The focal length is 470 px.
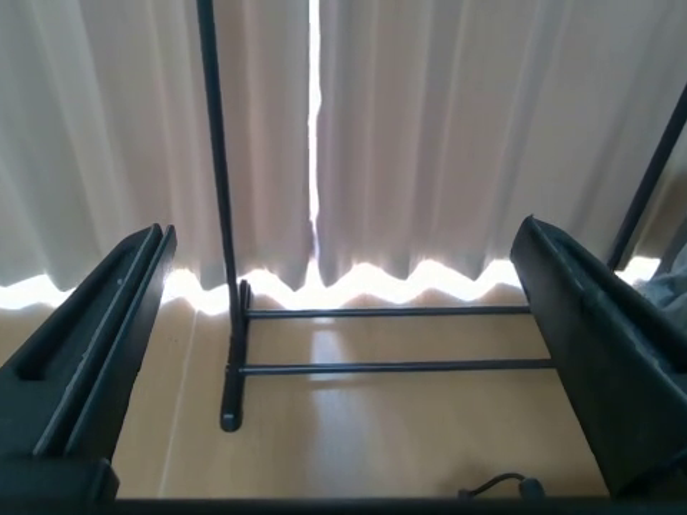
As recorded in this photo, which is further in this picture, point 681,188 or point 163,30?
point 681,188

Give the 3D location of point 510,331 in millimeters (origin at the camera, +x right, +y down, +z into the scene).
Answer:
(358, 159, 1030)

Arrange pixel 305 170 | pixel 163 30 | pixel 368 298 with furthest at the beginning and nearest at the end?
pixel 368 298 > pixel 305 170 > pixel 163 30

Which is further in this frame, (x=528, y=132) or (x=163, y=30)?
(x=528, y=132)

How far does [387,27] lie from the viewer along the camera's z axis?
0.785 metres

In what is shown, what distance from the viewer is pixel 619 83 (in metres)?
0.882

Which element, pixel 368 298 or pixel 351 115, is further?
pixel 368 298

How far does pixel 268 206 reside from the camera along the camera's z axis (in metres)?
0.977

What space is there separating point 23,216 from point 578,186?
1.167 m

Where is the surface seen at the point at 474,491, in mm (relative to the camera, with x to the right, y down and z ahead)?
(208, 375, 756)

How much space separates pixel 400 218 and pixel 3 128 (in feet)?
2.594

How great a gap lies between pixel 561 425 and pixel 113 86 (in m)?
1.000

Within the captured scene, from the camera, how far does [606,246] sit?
44.01 inches

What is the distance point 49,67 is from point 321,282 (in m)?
0.680

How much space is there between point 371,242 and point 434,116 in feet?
1.024

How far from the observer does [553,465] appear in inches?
31.53

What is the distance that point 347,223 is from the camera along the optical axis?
39.67 inches

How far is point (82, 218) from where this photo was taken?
97.0 cm

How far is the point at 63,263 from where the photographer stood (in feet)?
3.309

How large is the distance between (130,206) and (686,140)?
113.7 cm

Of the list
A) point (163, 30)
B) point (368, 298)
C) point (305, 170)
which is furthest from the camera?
point (368, 298)

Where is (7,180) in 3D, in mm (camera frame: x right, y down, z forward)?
(-666, -152, 868)

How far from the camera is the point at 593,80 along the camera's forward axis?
0.880 metres
